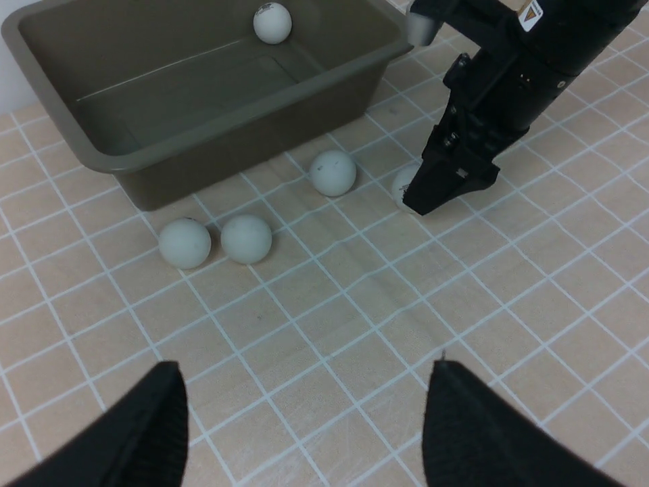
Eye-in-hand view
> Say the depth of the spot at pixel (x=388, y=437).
about 0.406 meters
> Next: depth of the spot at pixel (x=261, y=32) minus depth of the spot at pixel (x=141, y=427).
about 0.549 meters
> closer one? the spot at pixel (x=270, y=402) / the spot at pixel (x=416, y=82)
the spot at pixel (x=270, y=402)
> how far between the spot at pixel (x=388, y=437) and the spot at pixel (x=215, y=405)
about 0.118 meters
